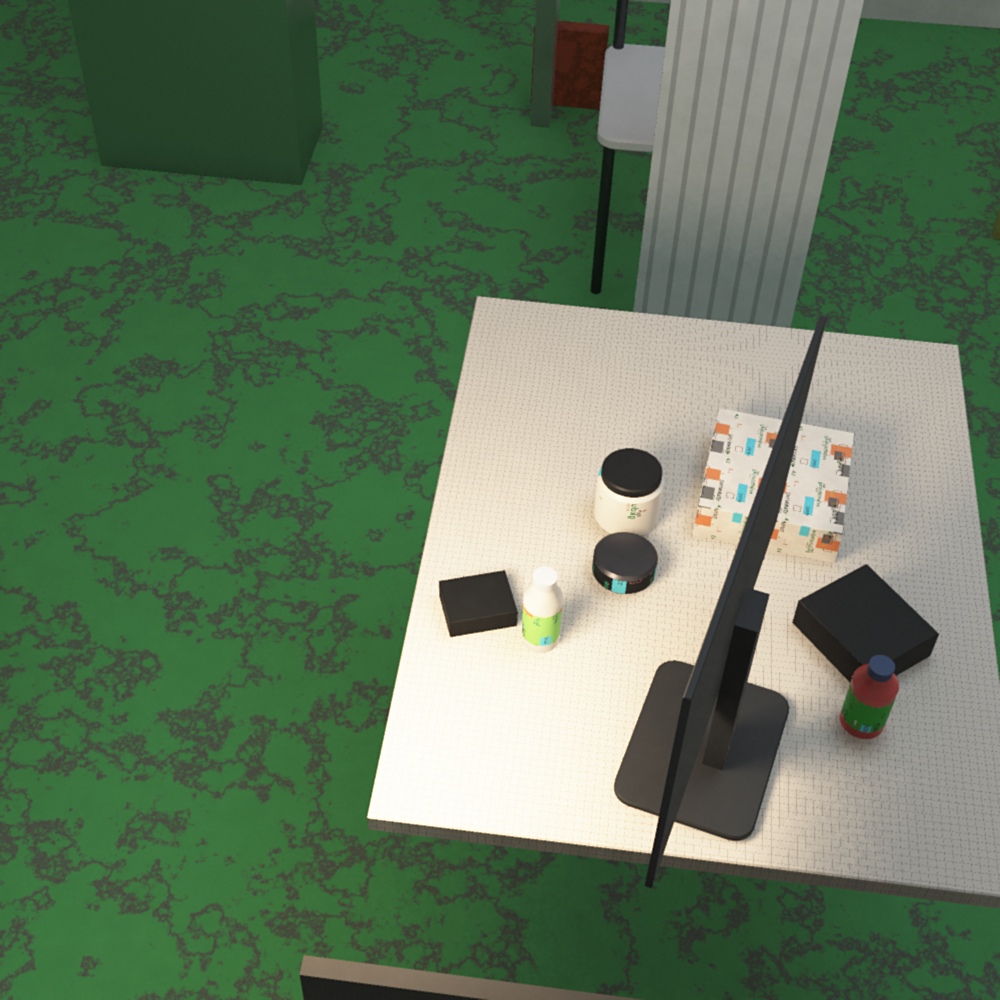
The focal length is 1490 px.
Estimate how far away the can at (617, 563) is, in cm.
194.8
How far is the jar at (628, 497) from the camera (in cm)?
201.1
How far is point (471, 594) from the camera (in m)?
1.912
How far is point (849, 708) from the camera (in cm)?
179.8
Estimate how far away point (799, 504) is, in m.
1.993
